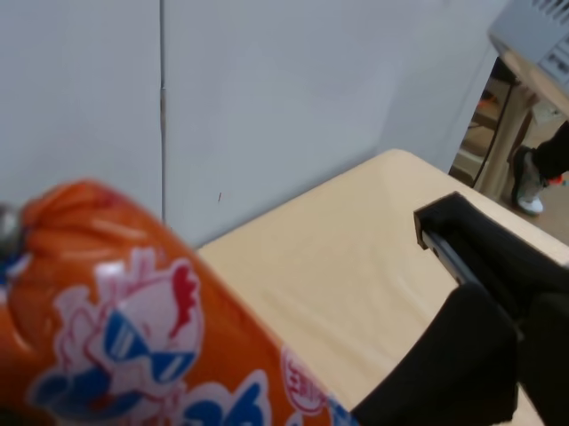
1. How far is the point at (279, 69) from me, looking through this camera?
about 568 mm
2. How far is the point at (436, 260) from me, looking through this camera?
about 654 mm
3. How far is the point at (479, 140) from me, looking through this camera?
about 2086 mm
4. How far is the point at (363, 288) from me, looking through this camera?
about 603 mm
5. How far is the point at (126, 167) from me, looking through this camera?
about 484 mm
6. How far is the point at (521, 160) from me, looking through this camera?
about 1768 mm
